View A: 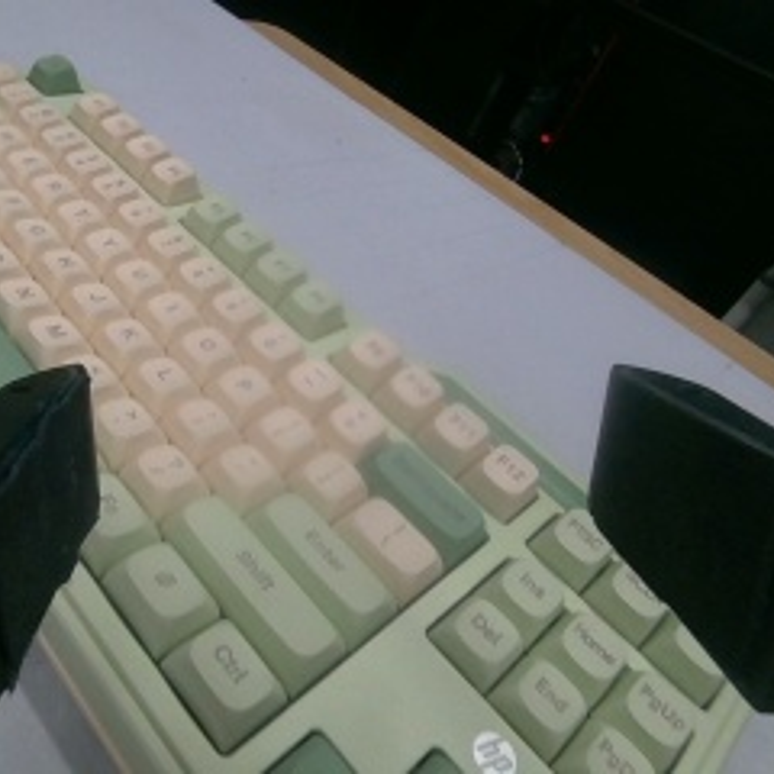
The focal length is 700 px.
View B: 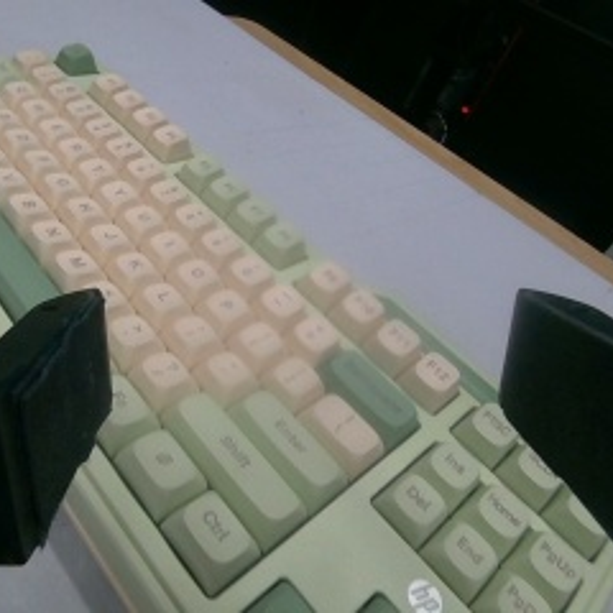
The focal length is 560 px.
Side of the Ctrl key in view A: left.
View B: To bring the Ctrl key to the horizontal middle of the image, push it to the right.
